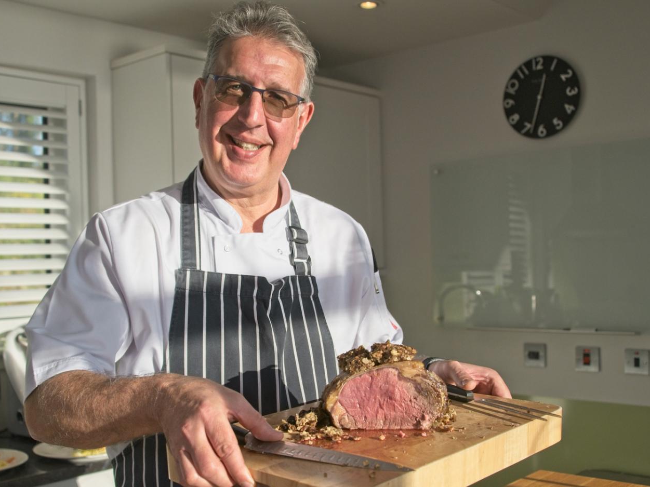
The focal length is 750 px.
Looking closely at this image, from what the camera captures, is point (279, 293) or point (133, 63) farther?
point (133, 63)

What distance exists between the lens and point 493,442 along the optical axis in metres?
1.20

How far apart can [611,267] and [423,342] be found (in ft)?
3.54

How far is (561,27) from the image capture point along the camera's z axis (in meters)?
3.33

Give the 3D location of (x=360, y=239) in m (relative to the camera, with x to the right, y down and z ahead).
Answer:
(0.08, -0.01, 1.79)

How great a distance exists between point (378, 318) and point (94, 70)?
207 centimetres

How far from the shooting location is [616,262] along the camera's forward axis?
316 centimetres

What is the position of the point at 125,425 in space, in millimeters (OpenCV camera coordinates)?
(-308, 282, 1162)

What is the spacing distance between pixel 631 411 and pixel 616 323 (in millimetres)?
375

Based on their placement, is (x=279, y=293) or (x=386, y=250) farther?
(x=386, y=250)

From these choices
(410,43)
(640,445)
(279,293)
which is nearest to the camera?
(279,293)

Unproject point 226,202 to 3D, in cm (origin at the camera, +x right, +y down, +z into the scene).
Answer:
(-21, -9, 158)

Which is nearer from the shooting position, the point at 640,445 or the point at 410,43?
the point at 640,445

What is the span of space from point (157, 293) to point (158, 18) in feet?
6.96

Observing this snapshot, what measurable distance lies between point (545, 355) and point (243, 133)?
93.4 inches

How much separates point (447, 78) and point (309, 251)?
2.32 metres

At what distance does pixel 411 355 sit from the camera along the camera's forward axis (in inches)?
55.5

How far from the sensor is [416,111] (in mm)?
3907

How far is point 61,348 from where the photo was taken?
1292 mm

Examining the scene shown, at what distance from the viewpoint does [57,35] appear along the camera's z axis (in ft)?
10.3

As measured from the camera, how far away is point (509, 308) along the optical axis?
349 centimetres

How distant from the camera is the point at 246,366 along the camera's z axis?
1.49 metres

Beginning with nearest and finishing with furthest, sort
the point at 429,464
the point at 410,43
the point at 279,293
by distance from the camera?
the point at 429,464 → the point at 279,293 → the point at 410,43
